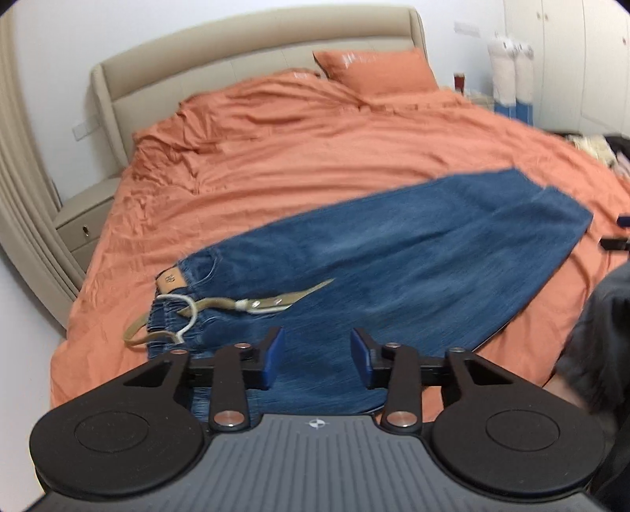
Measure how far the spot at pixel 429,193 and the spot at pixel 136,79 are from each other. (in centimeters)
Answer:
Approximately 141.3cm.
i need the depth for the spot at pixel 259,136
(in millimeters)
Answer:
The depth is 988mm.
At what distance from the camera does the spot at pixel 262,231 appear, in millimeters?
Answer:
549mm, roughly.
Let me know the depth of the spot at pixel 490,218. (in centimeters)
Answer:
Somewhere near 46.4cm.
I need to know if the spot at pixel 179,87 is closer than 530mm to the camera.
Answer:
No.
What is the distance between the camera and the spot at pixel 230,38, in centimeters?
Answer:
Its depth is about 106.5cm.
